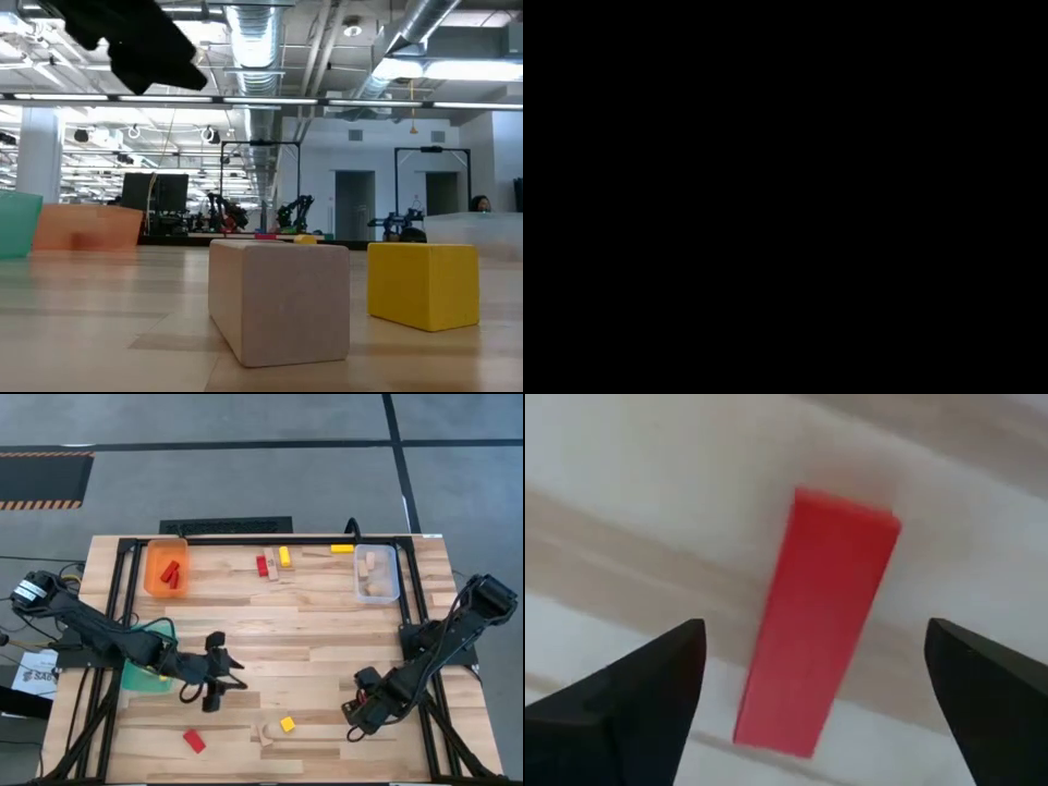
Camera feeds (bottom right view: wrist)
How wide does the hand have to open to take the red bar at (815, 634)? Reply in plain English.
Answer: About 31 mm.
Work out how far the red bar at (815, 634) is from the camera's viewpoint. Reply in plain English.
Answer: 123 mm or so.
